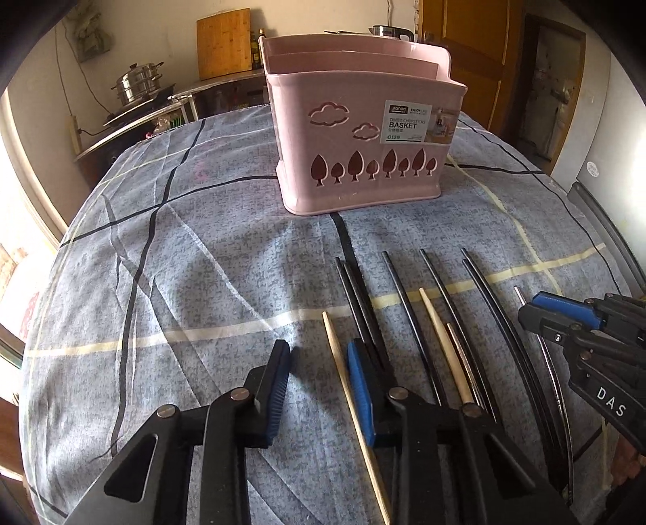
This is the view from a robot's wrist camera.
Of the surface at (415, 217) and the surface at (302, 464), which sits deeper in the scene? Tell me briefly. Looks like the surface at (415, 217).
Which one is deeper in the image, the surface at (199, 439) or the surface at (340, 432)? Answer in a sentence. The surface at (340, 432) is farther.
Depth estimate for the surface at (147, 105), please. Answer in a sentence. Its depth is about 69.7 centimeters.
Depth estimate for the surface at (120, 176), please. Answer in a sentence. The camera is 28.2 centimeters from the surface at (120, 176).
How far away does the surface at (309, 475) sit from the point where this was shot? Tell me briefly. Somewhere near 9.0 centimeters.
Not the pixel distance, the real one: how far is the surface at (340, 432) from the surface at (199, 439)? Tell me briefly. Roughly 6.6 centimeters.
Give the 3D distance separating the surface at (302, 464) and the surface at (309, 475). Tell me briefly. About 0.7 centimeters.
